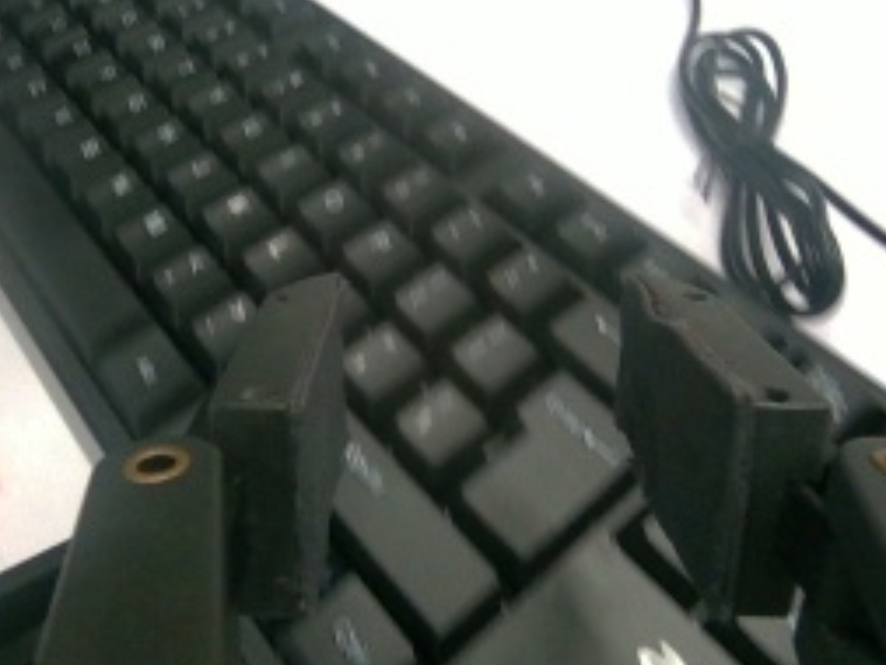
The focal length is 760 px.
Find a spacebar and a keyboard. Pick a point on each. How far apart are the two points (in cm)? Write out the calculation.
Spacebar: at (92, 306), depth ≈ 17.3 cm
Keyboard: at (187, 148), depth ≈ 20.4 cm
Offset across the image ≈ 4.4 cm
Depth offset = 20.4 − 17.3 = 3.1 cm
Straight-line distance = √(offset across the image² + depth offset²) = √(4.4² + 3.1²) = 5.4 cm
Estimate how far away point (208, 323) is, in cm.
16.6
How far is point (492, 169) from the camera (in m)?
0.197
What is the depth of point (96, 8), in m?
0.250
